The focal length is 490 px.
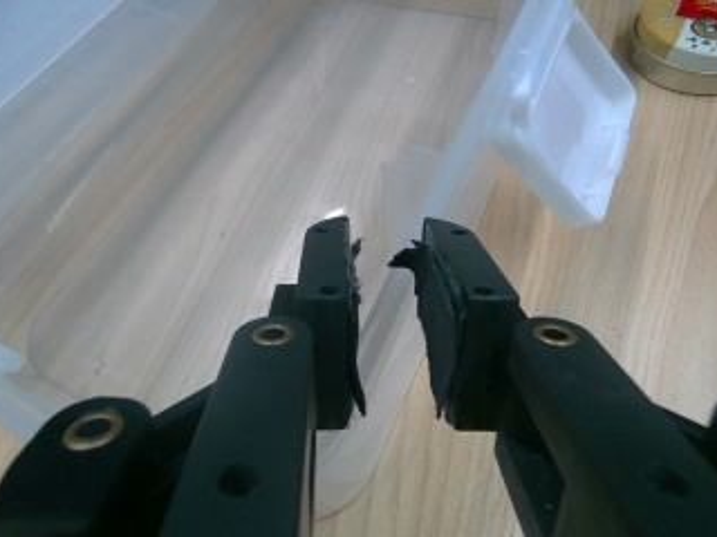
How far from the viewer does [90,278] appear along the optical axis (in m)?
0.240

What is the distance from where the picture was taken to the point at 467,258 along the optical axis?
3.69 inches

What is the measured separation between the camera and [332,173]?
25.8 cm

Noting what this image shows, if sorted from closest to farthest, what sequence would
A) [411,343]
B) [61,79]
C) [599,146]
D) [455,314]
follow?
[455,314], [599,146], [411,343], [61,79]

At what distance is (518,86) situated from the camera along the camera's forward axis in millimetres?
138

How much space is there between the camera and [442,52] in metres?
0.301

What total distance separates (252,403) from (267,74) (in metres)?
0.288

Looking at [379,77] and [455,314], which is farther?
[379,77]

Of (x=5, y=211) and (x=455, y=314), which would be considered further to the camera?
(x=5, y=211)

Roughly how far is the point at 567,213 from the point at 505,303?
0.316 feet

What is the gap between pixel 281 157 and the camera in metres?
0.268

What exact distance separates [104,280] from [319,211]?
0.367ft

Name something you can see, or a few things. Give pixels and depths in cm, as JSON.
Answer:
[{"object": "tin", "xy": [713, 39], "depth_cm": 25.1}]

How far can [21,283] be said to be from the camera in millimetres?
244

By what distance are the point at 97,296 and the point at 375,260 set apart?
0.446 ft

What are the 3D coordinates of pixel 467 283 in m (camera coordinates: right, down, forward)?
(0.019, 0.003, 0.085)

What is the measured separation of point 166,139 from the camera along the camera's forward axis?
0.288 metres

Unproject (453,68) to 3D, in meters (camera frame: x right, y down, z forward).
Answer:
(0.057, -0.120, 0.292)
